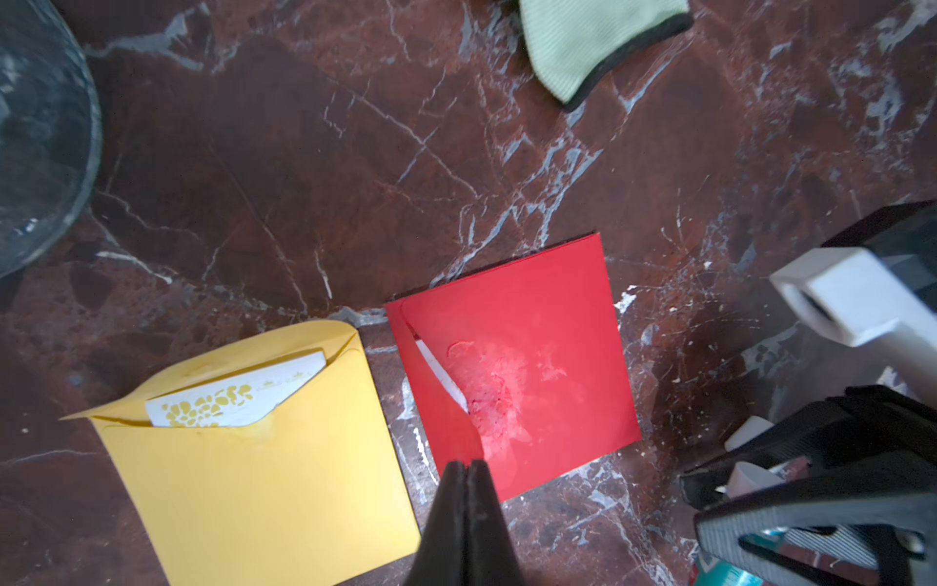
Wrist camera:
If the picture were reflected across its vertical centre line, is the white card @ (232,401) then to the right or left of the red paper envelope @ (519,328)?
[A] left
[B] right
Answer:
B
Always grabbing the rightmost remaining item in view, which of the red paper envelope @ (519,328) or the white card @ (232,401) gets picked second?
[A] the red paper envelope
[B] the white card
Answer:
B
